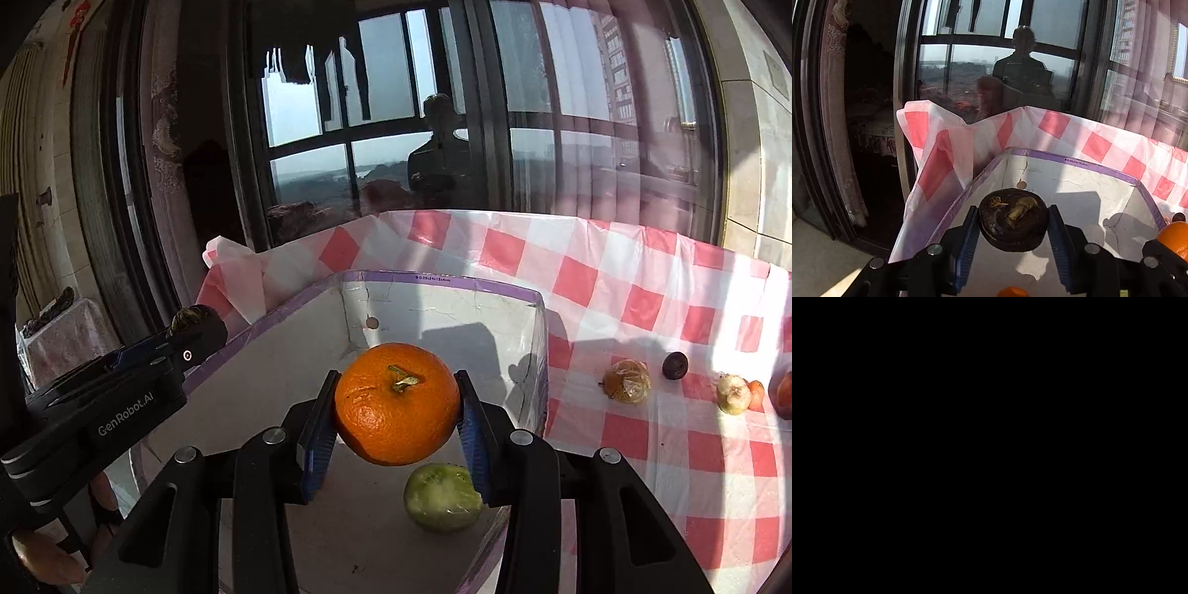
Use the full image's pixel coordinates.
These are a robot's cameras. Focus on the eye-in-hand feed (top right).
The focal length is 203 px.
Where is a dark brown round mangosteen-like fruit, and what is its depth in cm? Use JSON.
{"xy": [1014, 219], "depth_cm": 10.4}
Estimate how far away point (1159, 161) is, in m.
0.40
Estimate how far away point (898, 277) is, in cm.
6.1
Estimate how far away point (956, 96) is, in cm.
56.8
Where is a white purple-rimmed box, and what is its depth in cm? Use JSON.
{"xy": [1081, 164], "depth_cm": 33.3}
